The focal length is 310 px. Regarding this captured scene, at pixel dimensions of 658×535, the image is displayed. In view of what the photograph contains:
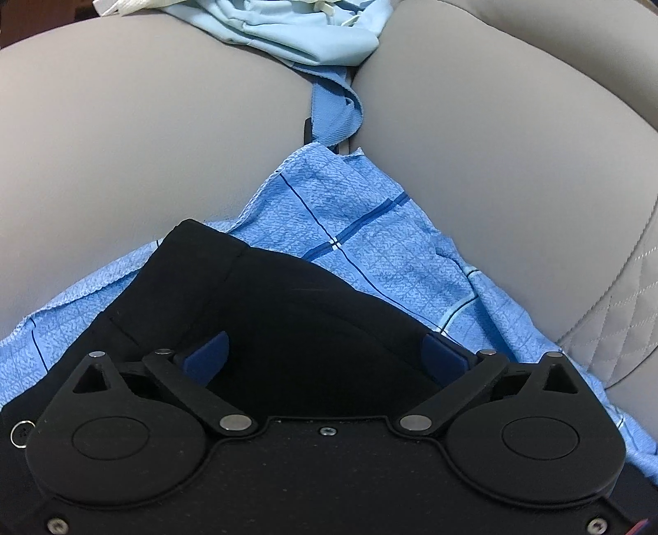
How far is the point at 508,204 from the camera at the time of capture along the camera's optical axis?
8.16 inches

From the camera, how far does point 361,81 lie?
0.28 metres

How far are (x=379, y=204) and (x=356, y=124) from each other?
0.10m

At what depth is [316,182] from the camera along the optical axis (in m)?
0.22

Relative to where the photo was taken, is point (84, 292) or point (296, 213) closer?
point (84, 292)

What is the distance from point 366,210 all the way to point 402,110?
10.8 cm

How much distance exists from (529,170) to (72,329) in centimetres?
32.9

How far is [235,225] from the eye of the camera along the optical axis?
7.91 inches

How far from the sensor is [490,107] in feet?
0.68

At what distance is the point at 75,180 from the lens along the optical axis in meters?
0.14

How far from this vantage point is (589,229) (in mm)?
168

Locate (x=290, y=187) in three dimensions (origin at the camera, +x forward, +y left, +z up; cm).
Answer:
(22.3, 2.9, 5.3)

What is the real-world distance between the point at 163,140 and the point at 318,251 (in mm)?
136

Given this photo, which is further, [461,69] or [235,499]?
[461,69]

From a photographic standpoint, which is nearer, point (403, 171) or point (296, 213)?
point (296, 213)

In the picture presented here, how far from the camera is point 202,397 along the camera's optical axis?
0.07 metres

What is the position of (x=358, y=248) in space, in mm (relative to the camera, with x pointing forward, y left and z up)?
(230, -22, 9)

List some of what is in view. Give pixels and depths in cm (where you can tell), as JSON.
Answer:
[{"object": "grey sofa", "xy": [123, 144], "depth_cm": 15.7}, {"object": "blue checked cloth", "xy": [350, 231], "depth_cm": 23.6}, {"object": "black pants", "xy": [288, 321]}]
